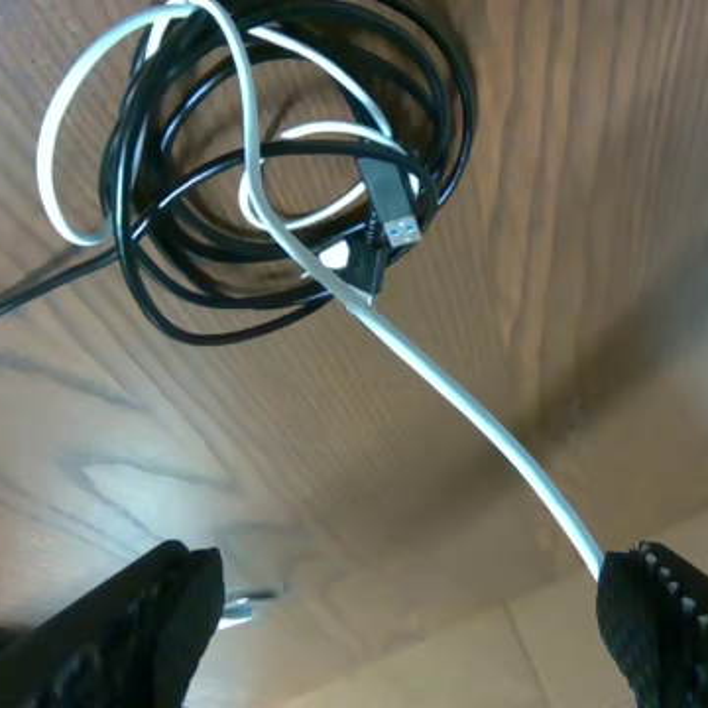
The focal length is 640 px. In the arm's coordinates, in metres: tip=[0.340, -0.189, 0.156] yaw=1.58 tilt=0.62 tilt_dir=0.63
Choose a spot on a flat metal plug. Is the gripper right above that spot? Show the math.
Flat metal plug: at (396, 213)
Going straight down, the gripper lands at: (194, 47)
Error right in the image ≈ 0.051 m
Error up in the image ≈ -0.062 m
Image right, in the arm's axes = (cos(yaw), sin(yaw)) = (cos(1.58), sin(1.58)) = (-0.009, 1.000)
Image up, in the arm's axes = (-sin(yaw), cos(yaw)) = (-1.000, -0.009)
Move = error right · image right + error up · image up = 0.051 · (-0.009, 1.000) + (-0.062) · (-1.000, -0.009) = (0.062, 0.052) m
Target = tip + move = (0.340, -0.189) + (0.062, 0.052) = (0.402, -0.137) m
Distance to move = √(0.062² + 0.052²) = 0.081 m
Lined up (within 0.02 m)? 0.081 ≥ 0.02, so no
